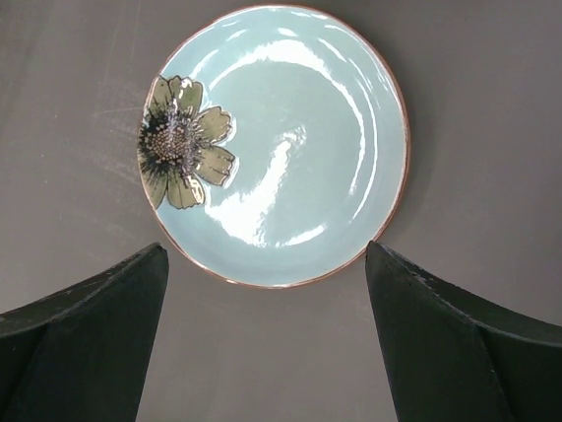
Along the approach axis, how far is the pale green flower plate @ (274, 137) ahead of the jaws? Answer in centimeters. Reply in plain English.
13.8 cm or so.
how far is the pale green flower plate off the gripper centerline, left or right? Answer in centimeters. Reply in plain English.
Estimate: 0.3 cm right.
